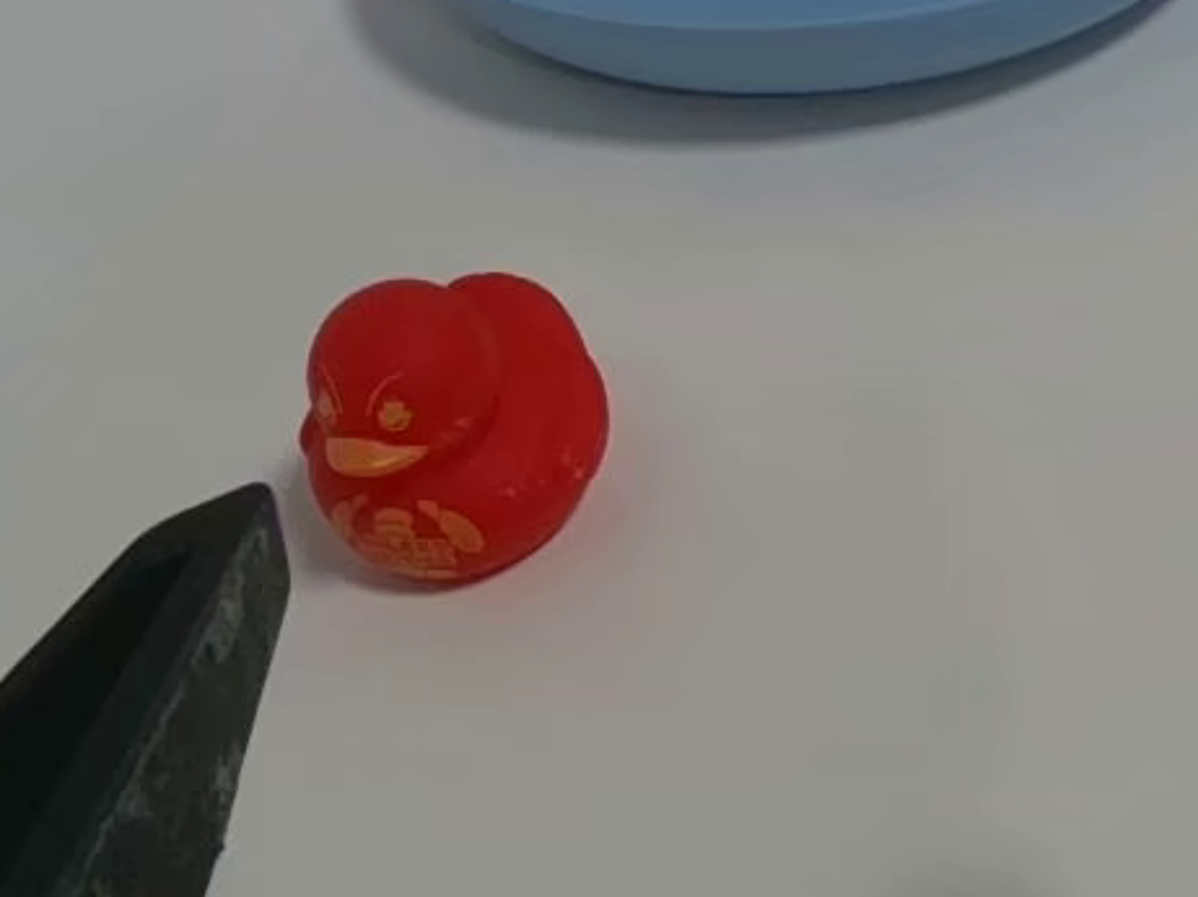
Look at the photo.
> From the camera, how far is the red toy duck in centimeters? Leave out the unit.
23.3
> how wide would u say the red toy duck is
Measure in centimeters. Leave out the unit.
4.4
